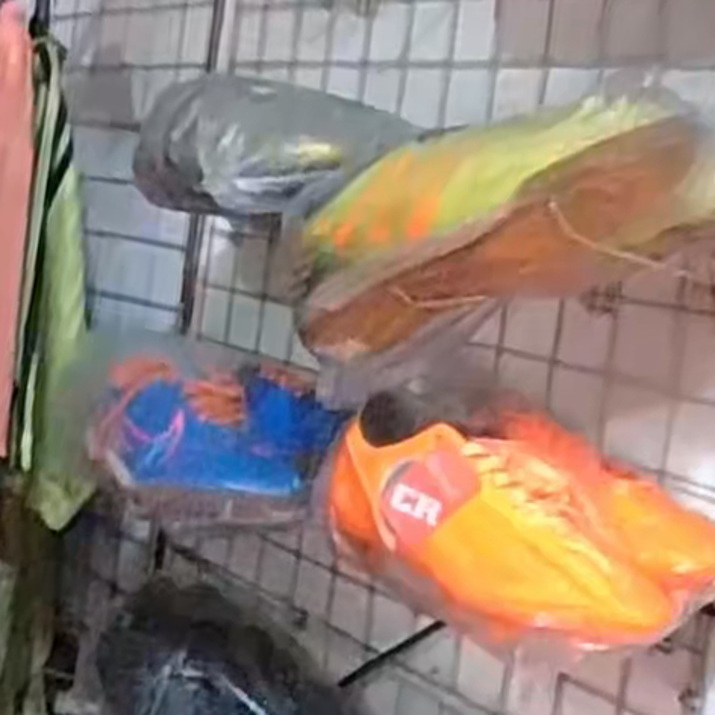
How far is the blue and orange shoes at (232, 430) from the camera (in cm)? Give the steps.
Opposite edges: (91, 435), (327, 451)
Real size ~ 16.5 cm
Apparent size = sqrt((327 - 91)**2 + (451 - 435)**2) = 237 px
Focal length ~ 1170 px
Distance from the camera = focal length * real size / apparent size = 1170 * 16.5 / 237 = 81.5 cm
